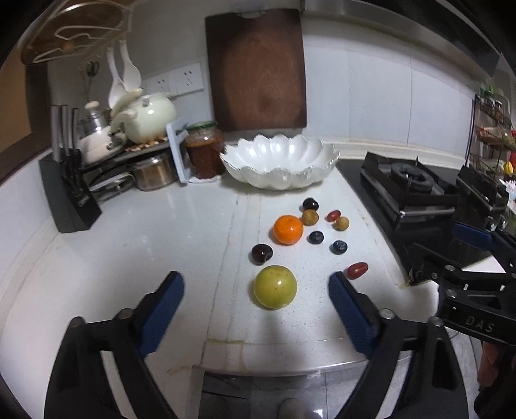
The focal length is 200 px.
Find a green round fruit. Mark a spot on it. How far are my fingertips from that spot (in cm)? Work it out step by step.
Where the fingertips would meet: at (255, 270), depth ≈ 13.1 cm
Green round fruit: at (274, 287), depth ≈ 19.1 cm
Ahead = object depth - fingertip depth = 19.1 - 13.1 = 6.0 cm
Right of the fingertips ≈ 2.0 cm
Down from the fingertips ≈ 3.4 cm
Straight-line distance = √(ahead² + right² + down²) = √(6.0² + 2.0² + 3.4²) = 7.2 cm
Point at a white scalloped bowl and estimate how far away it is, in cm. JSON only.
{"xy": [303, 154], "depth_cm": 53.6}
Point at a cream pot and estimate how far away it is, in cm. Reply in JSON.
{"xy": [142, 117], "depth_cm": 39.5}
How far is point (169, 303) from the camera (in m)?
0.086
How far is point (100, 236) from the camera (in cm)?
35.6
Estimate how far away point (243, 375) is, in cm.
15.5
